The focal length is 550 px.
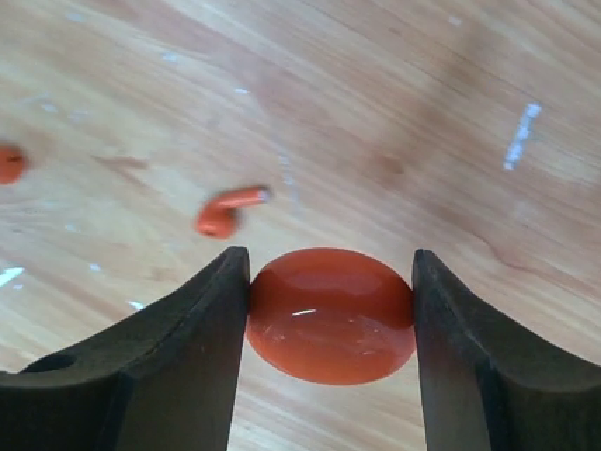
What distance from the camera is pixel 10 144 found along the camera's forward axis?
9.50 inches

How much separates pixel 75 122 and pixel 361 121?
0.118 meters

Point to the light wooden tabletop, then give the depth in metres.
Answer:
[374, 28], 0.184 metres

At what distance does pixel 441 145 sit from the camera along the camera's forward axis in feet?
0.648

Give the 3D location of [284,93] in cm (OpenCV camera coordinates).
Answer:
(-0.6, -4.9, 20.3)

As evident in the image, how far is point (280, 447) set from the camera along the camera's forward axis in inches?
11.49

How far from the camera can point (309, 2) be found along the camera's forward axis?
0.185 m

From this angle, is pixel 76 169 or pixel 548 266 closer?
pixel 548 266

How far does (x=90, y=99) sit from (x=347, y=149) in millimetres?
104

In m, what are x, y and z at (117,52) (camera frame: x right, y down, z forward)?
(-0.069, -0.066, 0.211)

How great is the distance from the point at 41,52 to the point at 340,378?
16.9cm

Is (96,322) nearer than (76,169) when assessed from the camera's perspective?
No

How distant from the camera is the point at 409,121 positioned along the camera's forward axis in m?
0.196

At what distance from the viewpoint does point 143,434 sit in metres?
0.075

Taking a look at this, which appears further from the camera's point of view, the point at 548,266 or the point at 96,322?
the point at 96,322

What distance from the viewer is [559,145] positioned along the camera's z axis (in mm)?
187

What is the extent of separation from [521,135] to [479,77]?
0.026 meters

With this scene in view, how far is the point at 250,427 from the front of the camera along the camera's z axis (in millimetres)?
290
